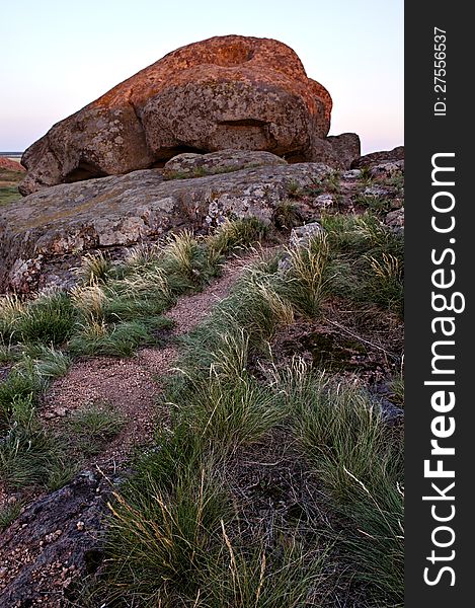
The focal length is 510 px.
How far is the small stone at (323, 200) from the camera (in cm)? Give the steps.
Endpoints: (313, 201), (334, 201)
Physical size ≈ 31.7 cm
Apparent size = 334 - 313 = 21 px
Distance = focal length × physical size / apparent size = 510 × 31.7 / 21 = 769.9 cm
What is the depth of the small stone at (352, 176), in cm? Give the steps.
Endpoints: (342, 177), (362, 173)
Physical size ≈ 37.0 cm
Apparent size = √((362 - 342)² + (177 - 173)²) = 20 px
Distance = focal length × physical size / apparent size = 510 × 37.0 / 20 = 943.5 cm
